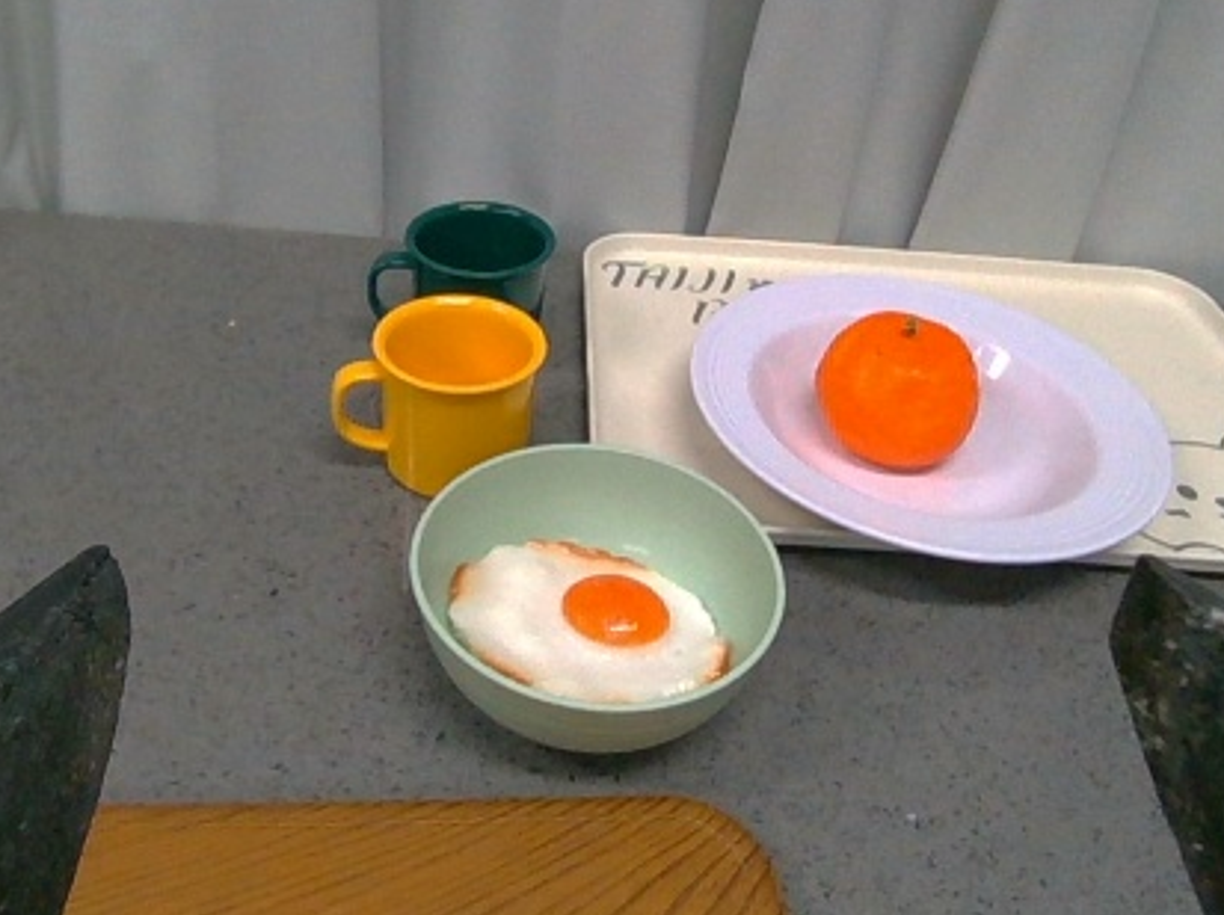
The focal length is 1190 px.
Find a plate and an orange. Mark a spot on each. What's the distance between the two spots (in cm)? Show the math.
Plate: pixel (1059, 475), depth ~ 56.7 cm
Orange: pixel (896, 380), depth ~ 54.1 cm
Difference across the image ~ 9.9 cm
Depth difference = 56.7 - 54.1 = 2.6 cm
Straight-line distance = sqrt(difference across the image**2 + depth difference**2) = sqrt(9.9**2 + 2.6**2) = 10.2 cm
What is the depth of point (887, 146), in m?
0.700
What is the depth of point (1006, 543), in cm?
50.1
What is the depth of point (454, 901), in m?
0.360
